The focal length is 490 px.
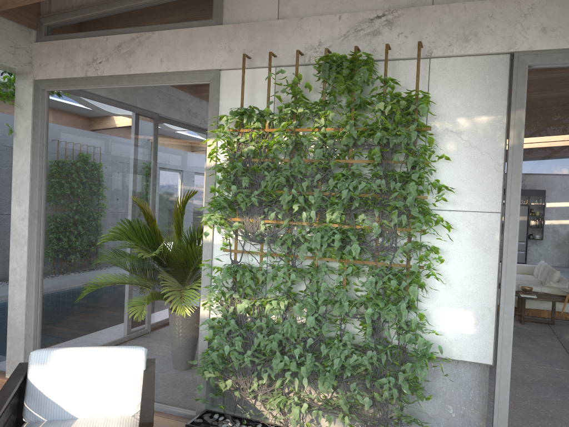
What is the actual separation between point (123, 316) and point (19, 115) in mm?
2016

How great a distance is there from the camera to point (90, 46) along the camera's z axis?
13.4 feet

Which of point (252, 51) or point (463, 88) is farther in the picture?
point (252, 51)

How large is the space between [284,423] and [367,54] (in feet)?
8.28

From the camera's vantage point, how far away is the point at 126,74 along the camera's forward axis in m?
3.95

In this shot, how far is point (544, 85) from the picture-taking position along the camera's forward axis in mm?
2945

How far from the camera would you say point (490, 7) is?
2995 mm

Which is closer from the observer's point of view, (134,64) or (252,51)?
(252,51)

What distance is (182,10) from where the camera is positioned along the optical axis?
3829 mm

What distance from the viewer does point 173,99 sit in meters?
3.86

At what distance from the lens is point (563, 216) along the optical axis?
2.91 meters

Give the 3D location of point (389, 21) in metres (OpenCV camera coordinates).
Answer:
(0.68, -1.25, 3.21)

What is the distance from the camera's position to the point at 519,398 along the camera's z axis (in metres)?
3.00

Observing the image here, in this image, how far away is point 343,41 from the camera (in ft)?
10.9

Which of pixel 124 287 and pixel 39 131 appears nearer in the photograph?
pixel 124 287

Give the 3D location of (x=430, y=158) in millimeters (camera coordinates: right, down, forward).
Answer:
(927, -348, 3130)

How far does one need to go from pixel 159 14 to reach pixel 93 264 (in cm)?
212

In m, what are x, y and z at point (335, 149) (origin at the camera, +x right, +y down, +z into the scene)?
(0.35, -0.44, 3.38)

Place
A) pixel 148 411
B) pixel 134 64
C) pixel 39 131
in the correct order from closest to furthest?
pixel 148 411 < pixel 134 64 < pixel 39 131

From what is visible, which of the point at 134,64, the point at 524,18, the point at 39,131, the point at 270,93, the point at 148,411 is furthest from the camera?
the point at 39,131

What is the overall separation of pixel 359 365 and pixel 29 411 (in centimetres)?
196

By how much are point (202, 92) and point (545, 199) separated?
248cm

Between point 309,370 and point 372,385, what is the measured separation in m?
0.42
